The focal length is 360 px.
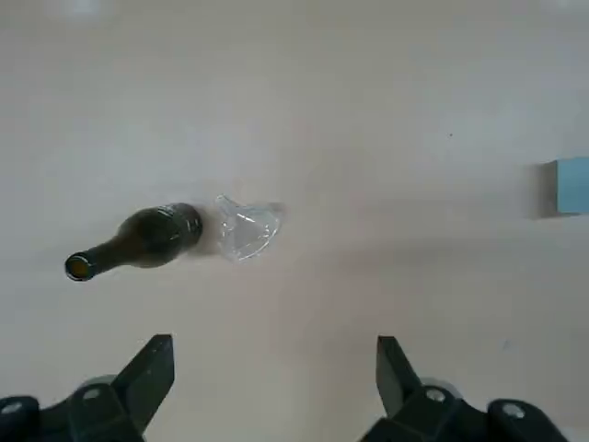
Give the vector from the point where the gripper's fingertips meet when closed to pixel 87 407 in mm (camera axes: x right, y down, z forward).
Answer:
(-45, -4, -65)

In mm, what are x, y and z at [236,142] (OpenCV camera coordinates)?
(-104, -145, 616)

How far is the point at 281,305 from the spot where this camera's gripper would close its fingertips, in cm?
50.5

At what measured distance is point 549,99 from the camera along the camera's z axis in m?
0.602

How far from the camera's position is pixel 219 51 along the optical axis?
1.961 ft

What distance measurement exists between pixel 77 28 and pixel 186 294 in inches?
19.31

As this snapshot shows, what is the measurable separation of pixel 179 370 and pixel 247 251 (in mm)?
264

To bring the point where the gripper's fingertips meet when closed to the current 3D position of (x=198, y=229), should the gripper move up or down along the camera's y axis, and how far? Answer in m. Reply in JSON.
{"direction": "up", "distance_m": 0.044}

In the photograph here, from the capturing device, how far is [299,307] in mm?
651

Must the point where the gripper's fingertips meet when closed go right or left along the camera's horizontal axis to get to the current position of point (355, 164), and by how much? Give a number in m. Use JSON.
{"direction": "right", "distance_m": 0.111}

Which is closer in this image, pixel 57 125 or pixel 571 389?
pixel 57 125

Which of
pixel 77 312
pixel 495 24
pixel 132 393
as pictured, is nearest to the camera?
pixel 132 393

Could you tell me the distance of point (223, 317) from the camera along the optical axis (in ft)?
2.150

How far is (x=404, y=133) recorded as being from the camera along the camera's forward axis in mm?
611

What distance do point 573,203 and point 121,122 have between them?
775mm

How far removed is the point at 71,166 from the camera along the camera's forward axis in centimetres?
62.4

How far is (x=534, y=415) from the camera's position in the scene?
0.088 meters

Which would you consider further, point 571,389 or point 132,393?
point 571,389

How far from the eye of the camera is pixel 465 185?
2.037ft

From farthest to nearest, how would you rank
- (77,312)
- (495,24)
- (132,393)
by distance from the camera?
1. (77,312)
2. (495,24)
3. (132,393)

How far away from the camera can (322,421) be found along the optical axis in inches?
26.71

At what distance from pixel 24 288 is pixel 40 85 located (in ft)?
1.201

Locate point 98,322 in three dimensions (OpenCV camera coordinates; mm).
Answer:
(-369, 180, 660)

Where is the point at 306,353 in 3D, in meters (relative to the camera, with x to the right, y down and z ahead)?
(0.018, 0.236, 0.662)

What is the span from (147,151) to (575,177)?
71.8 cm

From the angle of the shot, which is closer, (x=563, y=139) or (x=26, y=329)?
(x=563, y=139)

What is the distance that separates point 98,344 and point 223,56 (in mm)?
570
